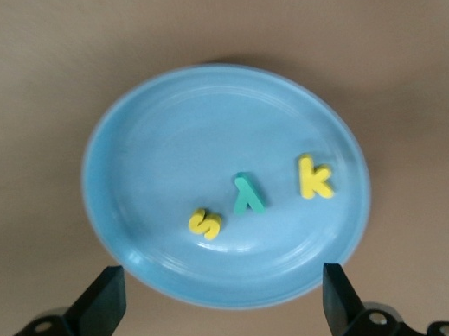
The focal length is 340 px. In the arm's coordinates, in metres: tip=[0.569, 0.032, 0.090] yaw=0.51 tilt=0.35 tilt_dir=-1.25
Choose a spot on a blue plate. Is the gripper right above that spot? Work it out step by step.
Blue plate: pixel (158, 141)
Going straight down, the gripper lands at: (240, 181)
Offset right in the picture ≈ -0.057 m
Offset up in the picture ≈ 0.029 m
Picture right, in the arm's axes = (cos(yaw), sin(yaw)) = (cos(0.51), sin(0.51)) = (0.873, 0.488)
Picture up, in the arm's axes = (-sin(yaw), cos(yaw)) = (-0.488, 0.873)
Move = offset right × picture right + offset up × picture up = -0.057 × (0.873, 0.488) + 0.029 × (-0.488, 0.873) = (-0.064, -0.002) m
New position = tip + move = (0.569, 0.032) + (-0.064, -0.002) = (0.505, 0.030) m
Distance to move = √((-0.064)² + (-0.002)²) = 0.064 m
Lined up (within 0.02 m)? 0.064 ≥ 0.02, so no
